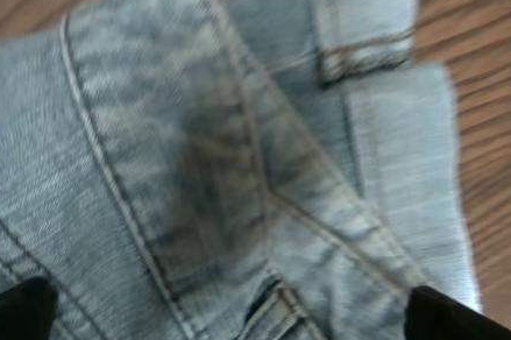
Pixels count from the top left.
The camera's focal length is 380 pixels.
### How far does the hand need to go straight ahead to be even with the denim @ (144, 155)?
2.7 in.

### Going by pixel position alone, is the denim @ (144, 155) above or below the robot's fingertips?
Above.

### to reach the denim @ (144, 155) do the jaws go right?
No.

